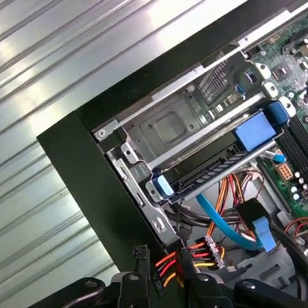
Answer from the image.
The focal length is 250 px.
distance from the disk located at x=256, y=132 to the grey metal drive cage located at x=171, y=128:
0.169m
the spot at x=250, y=219 camera depth:
0.150m
depth reading for the spot at x=170, y=61:
0.188m
distance camera to the disk located at x=256, y=132:
0.205m
the spot at x=112, y=95 depth value:
0.186m
the grey metal drive cage located at x=171, y=128 z-depth:
0.363m
foreground pick, the spot at x=140, y=94 vs the spot at x=107, y=86:
The spot at x=140, y=94
